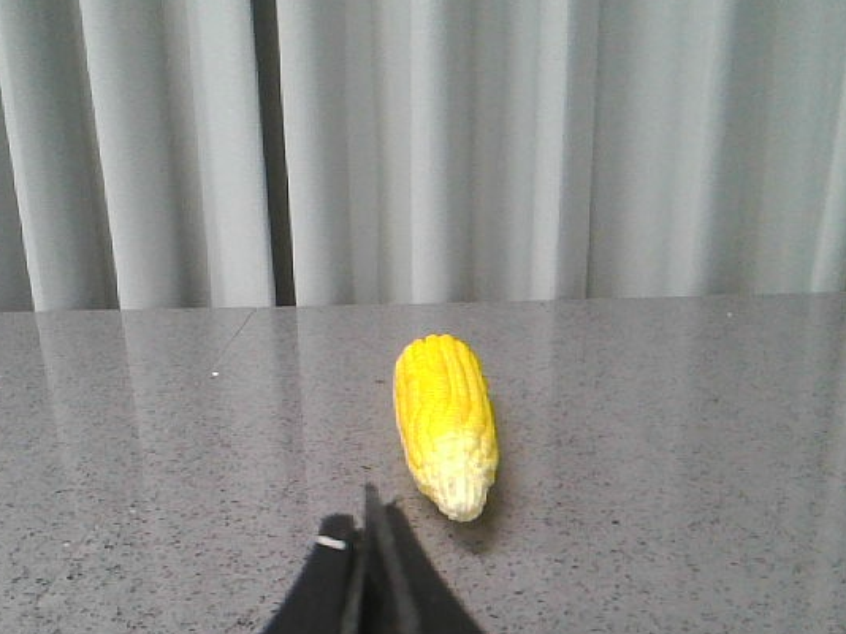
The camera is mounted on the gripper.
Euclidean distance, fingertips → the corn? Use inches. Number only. 9.6
